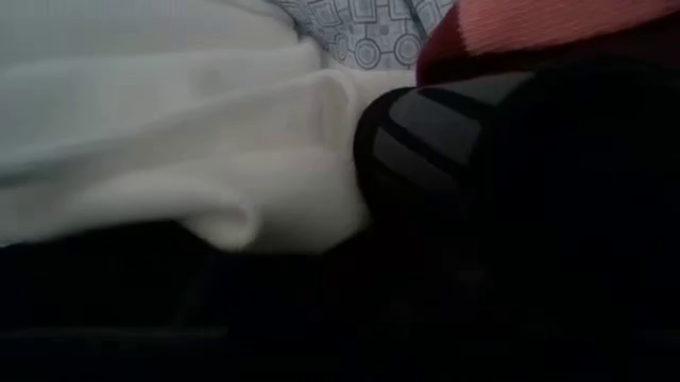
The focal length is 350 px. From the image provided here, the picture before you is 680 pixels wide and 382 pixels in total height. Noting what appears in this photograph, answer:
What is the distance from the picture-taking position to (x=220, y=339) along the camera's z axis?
0.035m

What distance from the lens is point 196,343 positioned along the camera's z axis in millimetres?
34

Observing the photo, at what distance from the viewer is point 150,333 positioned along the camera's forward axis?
1.40 inches

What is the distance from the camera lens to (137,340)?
35 mm
